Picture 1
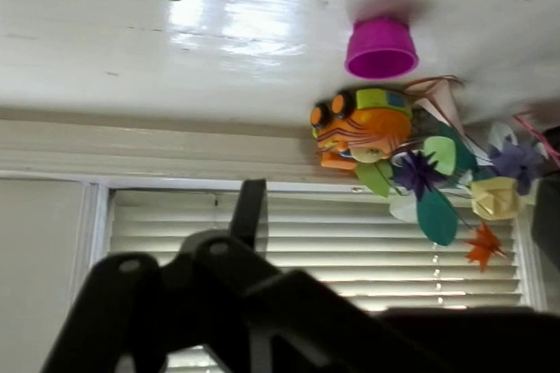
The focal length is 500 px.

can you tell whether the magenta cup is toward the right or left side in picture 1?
Right.
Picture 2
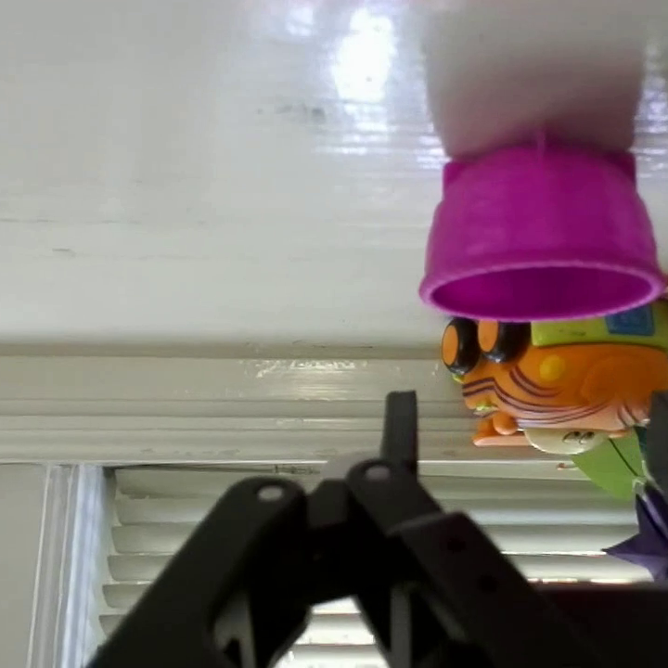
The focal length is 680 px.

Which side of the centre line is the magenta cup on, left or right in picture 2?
Right.
